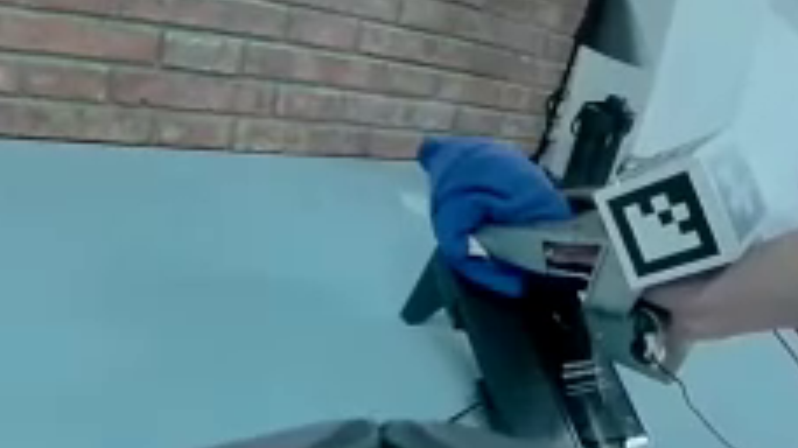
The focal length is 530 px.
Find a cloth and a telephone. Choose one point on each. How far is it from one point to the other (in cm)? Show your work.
Cloth: at (488, 190), depth ≈ 37.4 cm
Telephone: at (540, 365), depth ≈ 36.6 cm
Difference across the image ≈ 13.6 cm
Depth difference = 37.4 - 36.6 = 0.8 cm
Distance = √(difference across the image² + depth difference²) = √(13.6² + 0.8²) = 13.6 cm
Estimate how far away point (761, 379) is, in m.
0.502
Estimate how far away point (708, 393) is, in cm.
46.0
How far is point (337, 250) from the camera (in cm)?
57.4
